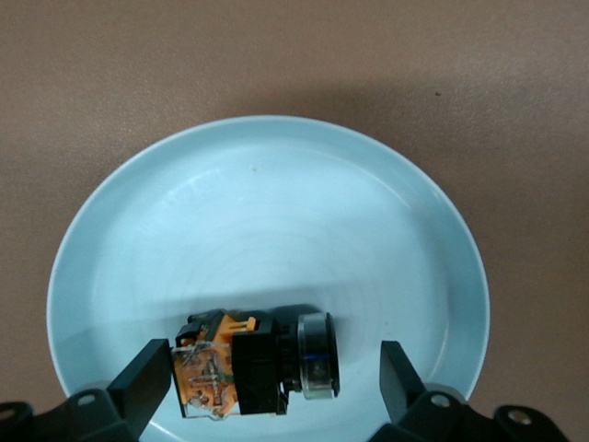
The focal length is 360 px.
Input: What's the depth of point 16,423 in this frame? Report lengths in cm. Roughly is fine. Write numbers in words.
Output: Nine centimetres.
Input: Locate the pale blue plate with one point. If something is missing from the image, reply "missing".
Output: 276,202
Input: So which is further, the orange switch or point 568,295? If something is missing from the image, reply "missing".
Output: Point 568,295.
